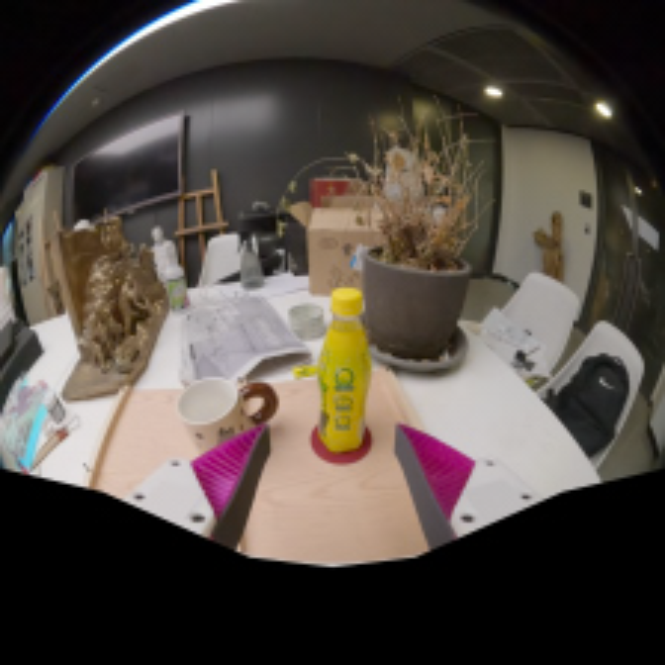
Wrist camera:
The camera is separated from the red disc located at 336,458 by 33 centimeters.
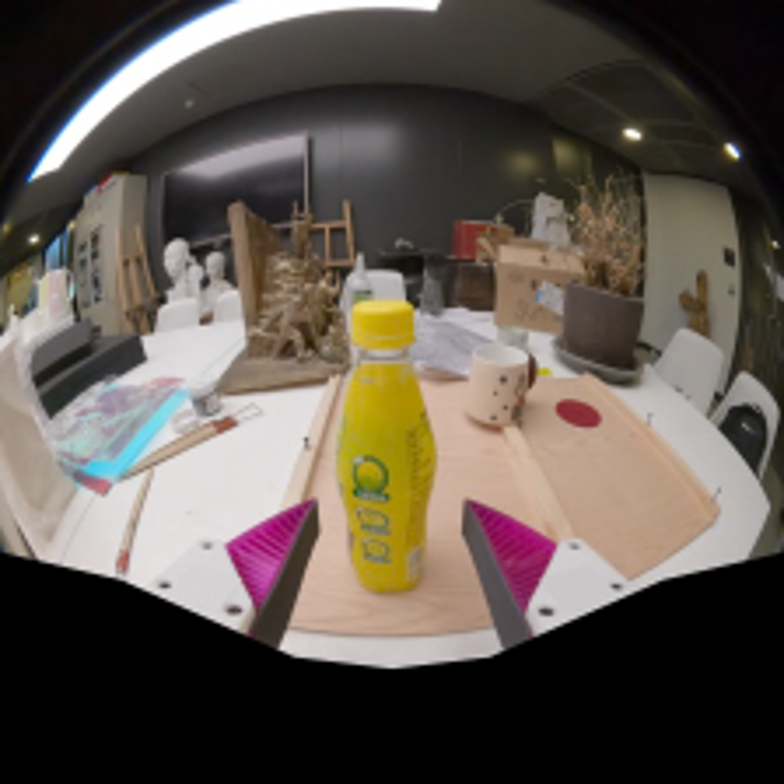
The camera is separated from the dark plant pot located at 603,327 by 55 centimeters.
